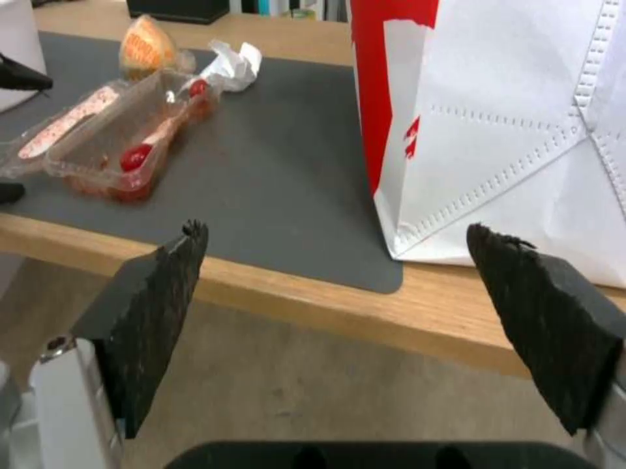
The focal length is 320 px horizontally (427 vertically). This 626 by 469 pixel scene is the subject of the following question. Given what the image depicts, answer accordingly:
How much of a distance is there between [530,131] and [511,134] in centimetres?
1.1

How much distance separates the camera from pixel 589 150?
0.684 ft

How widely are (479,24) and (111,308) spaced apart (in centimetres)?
21.9

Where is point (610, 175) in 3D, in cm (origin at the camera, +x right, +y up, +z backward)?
(20.3, 3.1, -21.4)

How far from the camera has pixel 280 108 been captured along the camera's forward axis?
0.430 metres

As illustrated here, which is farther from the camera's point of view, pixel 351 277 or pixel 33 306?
pixel 33 306

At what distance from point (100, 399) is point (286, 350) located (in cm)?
105.5

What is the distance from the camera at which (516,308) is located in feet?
0.322

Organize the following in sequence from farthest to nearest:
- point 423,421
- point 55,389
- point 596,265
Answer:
point 423,421 → point 596,265 → point 55,389

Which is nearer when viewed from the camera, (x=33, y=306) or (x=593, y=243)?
(x=593, y=243)

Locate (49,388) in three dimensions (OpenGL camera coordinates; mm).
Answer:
(-51, -22, -61)

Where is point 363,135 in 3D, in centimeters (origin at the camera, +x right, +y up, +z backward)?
(4.5, 6.7, -28.4)

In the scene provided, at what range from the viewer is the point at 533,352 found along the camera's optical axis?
91 millimetres

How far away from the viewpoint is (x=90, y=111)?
1.246ft

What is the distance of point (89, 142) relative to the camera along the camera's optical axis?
0.320m

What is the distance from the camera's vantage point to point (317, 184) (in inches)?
12.67

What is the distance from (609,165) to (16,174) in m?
0.501

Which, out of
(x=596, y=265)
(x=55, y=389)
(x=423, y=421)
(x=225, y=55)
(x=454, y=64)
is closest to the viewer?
(x=55, y=389)

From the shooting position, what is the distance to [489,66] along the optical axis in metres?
0.199

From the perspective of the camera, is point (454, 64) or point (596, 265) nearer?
point (454, 64)

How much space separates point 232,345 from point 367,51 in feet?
3.222

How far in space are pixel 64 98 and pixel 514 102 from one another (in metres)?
0.531

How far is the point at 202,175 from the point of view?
0.327 m
